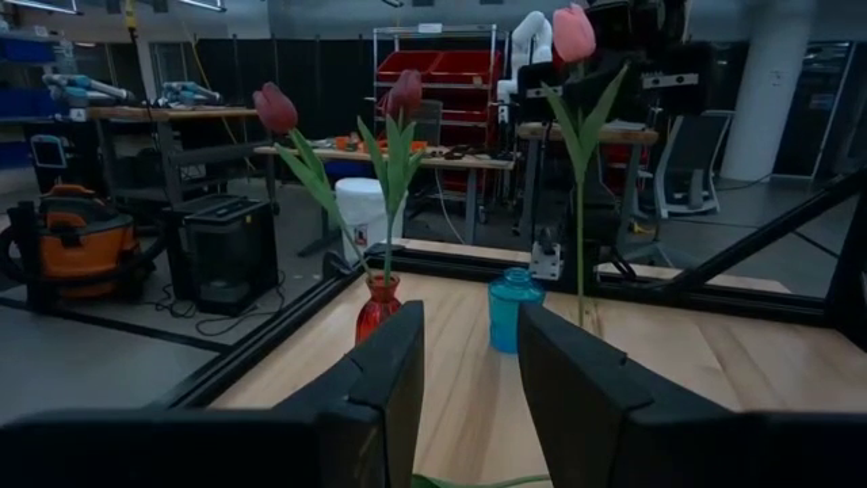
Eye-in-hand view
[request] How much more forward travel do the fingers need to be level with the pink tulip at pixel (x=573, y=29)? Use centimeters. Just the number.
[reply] 35.3
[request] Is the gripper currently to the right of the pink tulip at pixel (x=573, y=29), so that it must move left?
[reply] No.
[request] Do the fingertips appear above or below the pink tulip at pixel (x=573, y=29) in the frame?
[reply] Below.
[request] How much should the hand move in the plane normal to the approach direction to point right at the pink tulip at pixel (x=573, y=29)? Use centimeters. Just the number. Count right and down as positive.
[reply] [11.6, -10.8]
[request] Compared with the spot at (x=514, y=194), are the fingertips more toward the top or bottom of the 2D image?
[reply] Bottom.
